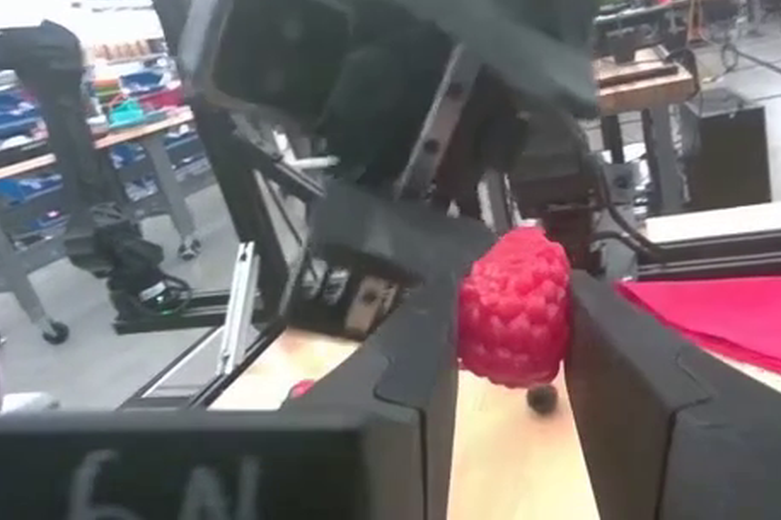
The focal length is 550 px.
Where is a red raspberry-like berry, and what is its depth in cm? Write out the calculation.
Pixel: (515, 297)
Edges: (514, 231), (514, 386)
Apparent size = 386 - 231 = 155 px
Physical size ≈ 2.9 cm
Distance = focal length × physical size / apparent size = 550 × 2.9 / 155 = 10.3 cm
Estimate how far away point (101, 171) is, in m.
0.713
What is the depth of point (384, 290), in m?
0.196
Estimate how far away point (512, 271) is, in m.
0.098
